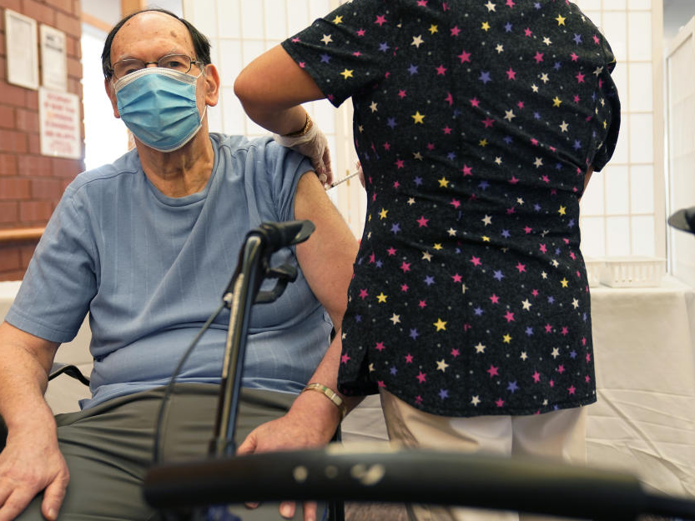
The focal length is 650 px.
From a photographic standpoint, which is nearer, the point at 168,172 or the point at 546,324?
the point at 546,324

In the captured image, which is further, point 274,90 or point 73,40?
point 73,40

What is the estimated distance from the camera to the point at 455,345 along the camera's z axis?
86 cm

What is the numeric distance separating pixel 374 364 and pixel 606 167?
6.47ft

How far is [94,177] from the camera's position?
1323 millimetres

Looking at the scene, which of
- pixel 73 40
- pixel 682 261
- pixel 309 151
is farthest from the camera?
pixel 73 40

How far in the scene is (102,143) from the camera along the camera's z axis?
7255 mm

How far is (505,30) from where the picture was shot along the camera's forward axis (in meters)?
0.85

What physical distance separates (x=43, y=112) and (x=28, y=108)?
0.12 meters

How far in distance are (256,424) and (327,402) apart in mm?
142

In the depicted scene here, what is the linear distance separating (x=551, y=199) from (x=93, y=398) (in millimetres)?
902

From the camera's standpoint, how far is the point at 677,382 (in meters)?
1.82

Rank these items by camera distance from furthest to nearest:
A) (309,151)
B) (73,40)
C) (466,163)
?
(73,40) > (309,151) > (466,163)

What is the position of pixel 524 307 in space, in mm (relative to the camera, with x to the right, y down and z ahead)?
(230, 61, 859)

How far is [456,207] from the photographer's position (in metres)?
0.85

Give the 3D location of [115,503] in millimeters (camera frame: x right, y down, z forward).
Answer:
(-371, 388, 1038)

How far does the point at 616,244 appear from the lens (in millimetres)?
2552

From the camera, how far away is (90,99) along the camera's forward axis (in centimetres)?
652

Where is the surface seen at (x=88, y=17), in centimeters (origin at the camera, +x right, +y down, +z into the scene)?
(-239, -224, 599)

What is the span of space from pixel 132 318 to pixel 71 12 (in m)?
2.88

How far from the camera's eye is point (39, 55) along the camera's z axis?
3.17 metres

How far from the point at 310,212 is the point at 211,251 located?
0.21 metres

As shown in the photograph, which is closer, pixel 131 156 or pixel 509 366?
pixel 509 366
